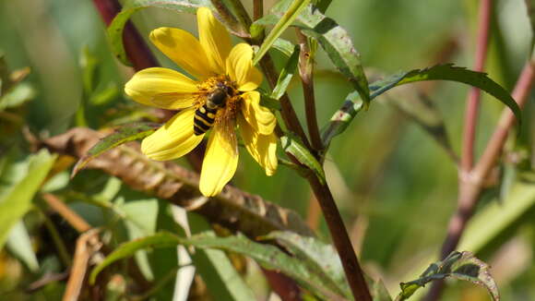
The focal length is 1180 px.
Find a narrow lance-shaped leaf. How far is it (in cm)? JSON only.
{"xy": [420, 77], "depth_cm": 28.8}
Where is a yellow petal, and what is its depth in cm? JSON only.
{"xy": [161, 89], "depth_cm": 29.2}
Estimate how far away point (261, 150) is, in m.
0.282
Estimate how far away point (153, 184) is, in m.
0.357
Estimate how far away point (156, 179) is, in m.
0.357
